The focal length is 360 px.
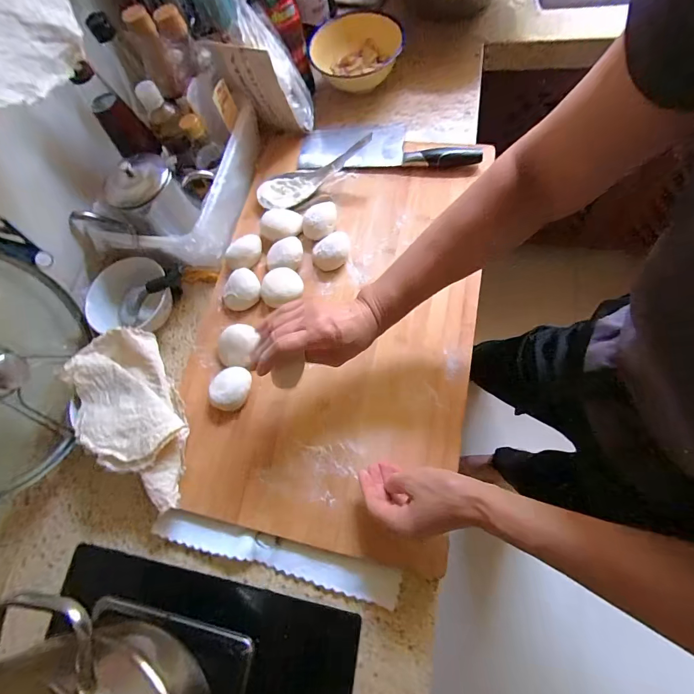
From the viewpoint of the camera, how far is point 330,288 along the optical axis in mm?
561

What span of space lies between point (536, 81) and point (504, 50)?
8.5 centimetres

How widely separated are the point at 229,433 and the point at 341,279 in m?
0.28

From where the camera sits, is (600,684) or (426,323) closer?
(426,323)

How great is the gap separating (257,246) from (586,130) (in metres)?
0.44

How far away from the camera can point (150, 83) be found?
1.718ft

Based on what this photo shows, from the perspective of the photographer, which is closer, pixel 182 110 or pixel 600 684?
pixel 182 110

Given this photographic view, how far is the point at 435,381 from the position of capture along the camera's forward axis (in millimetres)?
496

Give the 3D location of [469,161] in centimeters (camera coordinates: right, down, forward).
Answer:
(19.6, -29.8, 58.4)

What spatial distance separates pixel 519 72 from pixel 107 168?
2.548 ft

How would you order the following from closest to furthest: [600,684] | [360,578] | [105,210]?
[360,578] < [105,210] < [600,684]

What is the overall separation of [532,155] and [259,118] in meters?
0.51

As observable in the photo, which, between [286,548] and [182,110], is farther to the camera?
[182,110]

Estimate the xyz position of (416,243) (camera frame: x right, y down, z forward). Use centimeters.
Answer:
(7.6, -11.4, 40.0)

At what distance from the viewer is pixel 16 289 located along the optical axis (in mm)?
534

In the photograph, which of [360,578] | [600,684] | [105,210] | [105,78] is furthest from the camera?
[600,684]

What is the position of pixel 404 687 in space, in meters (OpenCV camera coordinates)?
(0.065, 0.382, 0.408)

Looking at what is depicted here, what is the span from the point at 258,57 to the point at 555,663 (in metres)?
2.59

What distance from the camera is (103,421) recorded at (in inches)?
18.43

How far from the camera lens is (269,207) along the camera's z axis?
60.5cm

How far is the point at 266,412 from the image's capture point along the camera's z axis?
51.6 centimetres

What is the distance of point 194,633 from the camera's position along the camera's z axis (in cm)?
43.7

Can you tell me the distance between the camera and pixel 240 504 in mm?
472
